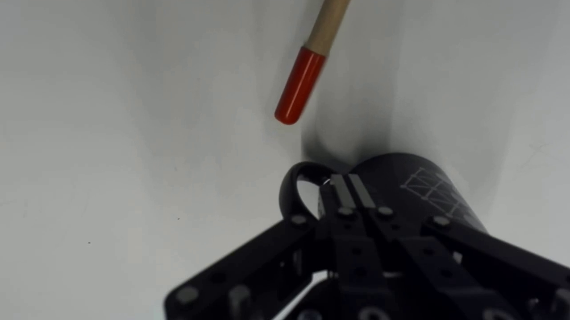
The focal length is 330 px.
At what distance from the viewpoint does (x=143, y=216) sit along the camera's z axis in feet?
0.915

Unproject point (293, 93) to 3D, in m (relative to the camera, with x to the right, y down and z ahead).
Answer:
(0.005, -0.041, 0.205)

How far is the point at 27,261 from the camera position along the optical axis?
1.060 feet

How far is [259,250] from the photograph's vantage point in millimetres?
102

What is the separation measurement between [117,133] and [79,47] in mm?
65

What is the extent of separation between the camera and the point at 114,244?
0.297 meters

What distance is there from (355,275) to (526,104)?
0.181 metres

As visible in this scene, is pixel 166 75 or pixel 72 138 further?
pixel 72 138

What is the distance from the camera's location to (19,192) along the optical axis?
290mm

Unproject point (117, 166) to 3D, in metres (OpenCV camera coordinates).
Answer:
(-0.135, 0.005, 0.263)

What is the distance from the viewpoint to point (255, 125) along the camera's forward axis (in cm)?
23.2

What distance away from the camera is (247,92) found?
0.223 m

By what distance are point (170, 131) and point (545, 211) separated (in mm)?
269

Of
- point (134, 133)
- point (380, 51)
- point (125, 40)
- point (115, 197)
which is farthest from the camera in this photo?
point (115, 197)

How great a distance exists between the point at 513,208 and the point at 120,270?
13.03 inches

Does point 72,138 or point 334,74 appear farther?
point 72,138

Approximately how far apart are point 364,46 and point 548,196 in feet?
0.520

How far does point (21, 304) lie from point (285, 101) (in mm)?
370

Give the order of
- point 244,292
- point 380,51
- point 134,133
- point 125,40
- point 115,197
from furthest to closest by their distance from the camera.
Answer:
point 115,197, point 134,133, point 125,40, point 380,51, point 244,292

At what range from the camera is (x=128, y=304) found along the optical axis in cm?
32.5

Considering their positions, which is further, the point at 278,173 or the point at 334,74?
the point at 278,173

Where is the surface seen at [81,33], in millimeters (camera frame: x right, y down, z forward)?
(-140, -87, 226)

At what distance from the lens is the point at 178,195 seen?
265 mm
